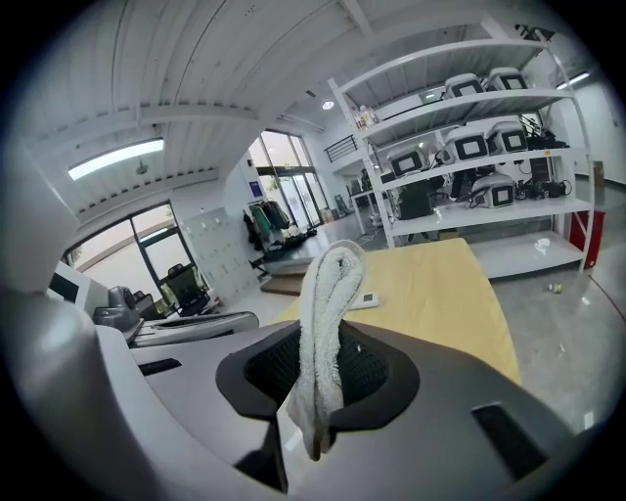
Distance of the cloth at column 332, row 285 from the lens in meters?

Approximately 0.10 m.

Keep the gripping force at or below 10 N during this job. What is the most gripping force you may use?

10 N

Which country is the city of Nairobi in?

Nairobi is in Kenya.

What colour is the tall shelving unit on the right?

White

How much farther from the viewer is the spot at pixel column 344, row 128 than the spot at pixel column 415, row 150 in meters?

Approximately 4.56 m.

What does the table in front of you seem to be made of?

Light wood

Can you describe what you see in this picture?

A pale folded cloth is held up in front of a wooden table in a large, bright room with white metal shelves of equipment and tall windows.

